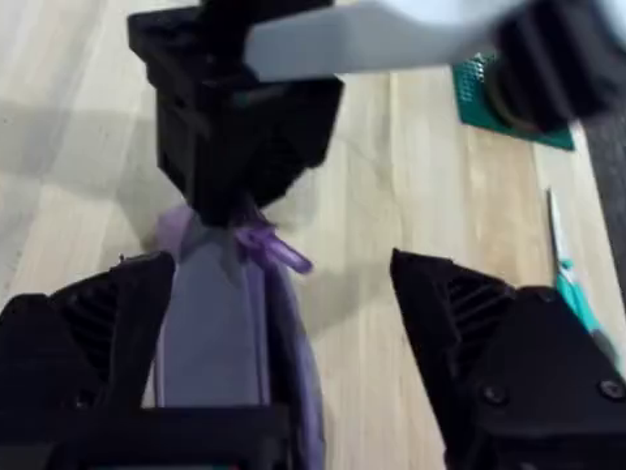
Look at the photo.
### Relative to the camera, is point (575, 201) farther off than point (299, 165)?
yes

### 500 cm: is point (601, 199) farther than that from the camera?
no

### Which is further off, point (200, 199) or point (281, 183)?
point (281, 183)

